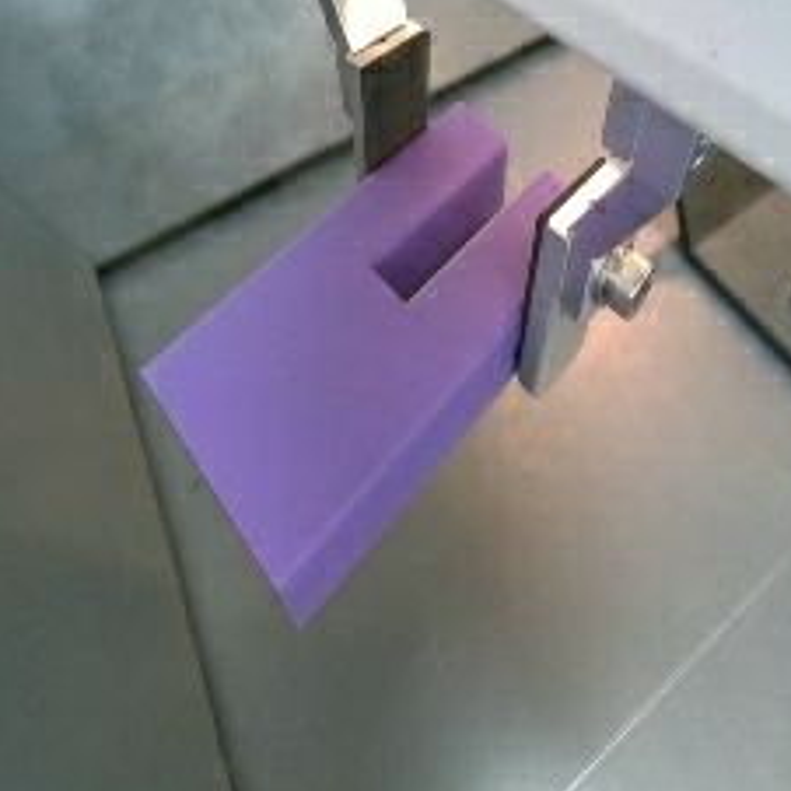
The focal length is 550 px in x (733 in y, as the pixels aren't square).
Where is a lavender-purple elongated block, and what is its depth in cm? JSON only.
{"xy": [327, 390], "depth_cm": 12.0}
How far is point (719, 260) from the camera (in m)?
0.258
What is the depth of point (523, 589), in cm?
19.7
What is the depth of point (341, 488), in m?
0.110
